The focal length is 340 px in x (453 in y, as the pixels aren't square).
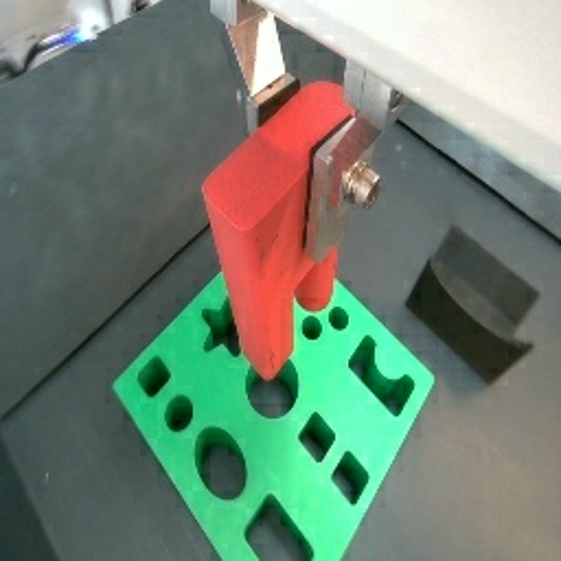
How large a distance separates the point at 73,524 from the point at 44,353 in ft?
0.456

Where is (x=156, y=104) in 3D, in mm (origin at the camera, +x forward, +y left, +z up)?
(415, 142, 163)

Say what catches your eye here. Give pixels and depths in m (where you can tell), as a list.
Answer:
- dark grey block (470, 296)
- green block (268, 450): 0.314 m

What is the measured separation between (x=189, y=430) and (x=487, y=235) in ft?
1.498

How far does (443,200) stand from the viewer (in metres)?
0.523

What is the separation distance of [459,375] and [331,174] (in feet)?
1.198

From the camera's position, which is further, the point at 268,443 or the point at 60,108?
the point at 60,108

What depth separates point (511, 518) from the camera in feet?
1.124

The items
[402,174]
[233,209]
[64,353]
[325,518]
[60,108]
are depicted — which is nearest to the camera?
[233,209]

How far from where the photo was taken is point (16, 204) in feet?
1.112

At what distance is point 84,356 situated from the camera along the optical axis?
1.300 feet

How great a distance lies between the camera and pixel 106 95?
0.380m

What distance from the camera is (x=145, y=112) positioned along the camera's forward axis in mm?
408

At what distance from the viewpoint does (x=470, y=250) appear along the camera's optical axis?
0.444 meters

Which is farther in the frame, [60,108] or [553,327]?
[553,327]

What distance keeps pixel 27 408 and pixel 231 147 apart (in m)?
0.342

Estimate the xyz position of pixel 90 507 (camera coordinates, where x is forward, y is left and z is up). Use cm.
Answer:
(33.2, 17.9, -16.4)

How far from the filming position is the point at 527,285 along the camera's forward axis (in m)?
0.418
